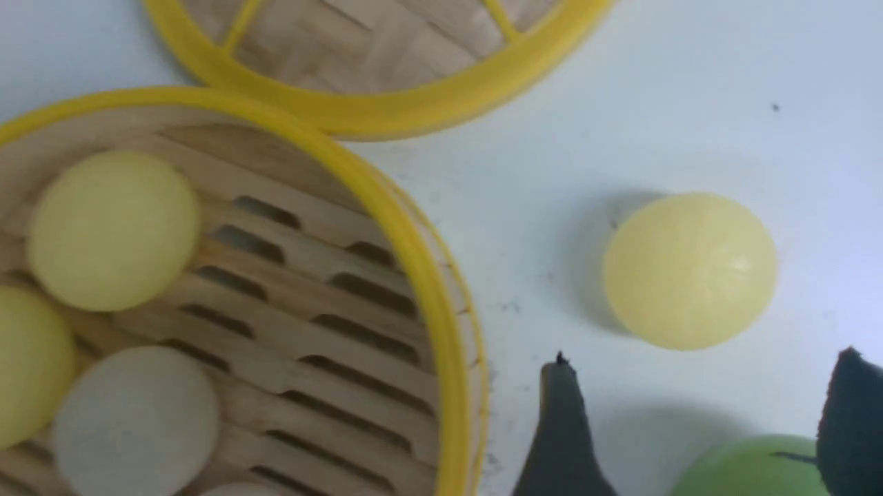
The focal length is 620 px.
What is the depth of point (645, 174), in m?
0.24
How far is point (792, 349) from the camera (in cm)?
22.8
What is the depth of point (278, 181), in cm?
23.2
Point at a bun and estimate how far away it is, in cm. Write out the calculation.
Position in the image: (690, 271)
Opposite edges: (677, 195), (702, 348)
Span in pixels = sqrt((702 - 677)^2 + (348 - 195)^2) = 155 px
Actual span ≈ 5.1 cm
Depth = focal length * actual span / span in pixels = 620 * 5.1 / 155 = 20.4 cm
